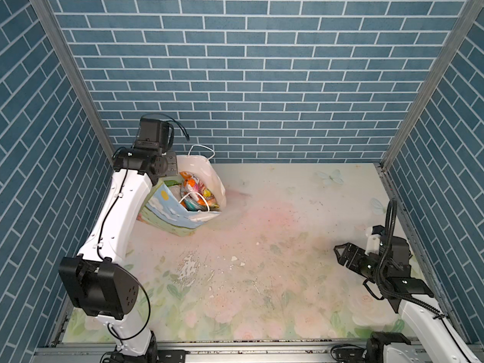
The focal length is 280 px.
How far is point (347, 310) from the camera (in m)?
0.852
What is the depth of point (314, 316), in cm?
83.8
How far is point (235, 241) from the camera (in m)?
1.005
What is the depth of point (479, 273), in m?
0.788
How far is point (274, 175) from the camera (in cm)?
124.1
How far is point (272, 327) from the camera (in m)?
0.819
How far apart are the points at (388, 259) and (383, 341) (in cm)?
18.9
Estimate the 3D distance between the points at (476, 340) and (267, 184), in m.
0.809
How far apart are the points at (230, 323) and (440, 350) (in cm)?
52.2
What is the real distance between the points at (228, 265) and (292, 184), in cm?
44.0
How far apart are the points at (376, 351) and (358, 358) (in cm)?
10.5
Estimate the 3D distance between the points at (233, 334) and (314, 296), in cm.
27.2
